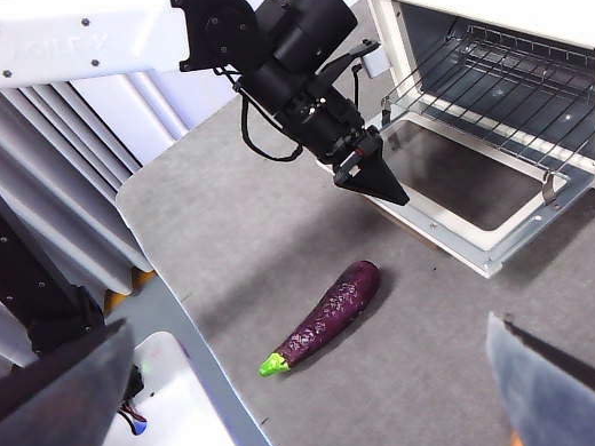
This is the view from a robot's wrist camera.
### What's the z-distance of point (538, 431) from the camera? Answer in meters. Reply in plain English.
The z-distance from the camera to point (538, 431) is 0.108 m.

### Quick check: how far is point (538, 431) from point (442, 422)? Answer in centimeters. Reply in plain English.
A string stretched from point (538, 431) to point (442, 422) would measure 39.7 cm.

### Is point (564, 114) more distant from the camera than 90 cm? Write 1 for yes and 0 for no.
0

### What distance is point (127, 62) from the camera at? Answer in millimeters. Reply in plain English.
The distance between the lens and point (127, 62) is 395 mm.

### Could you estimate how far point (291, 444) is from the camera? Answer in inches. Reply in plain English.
Measured from the camera, point (291, 444) is 20.2 in away.

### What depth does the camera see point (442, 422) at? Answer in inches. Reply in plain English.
The estimated depth of point (442, 422) from the camera is 18.5 in.

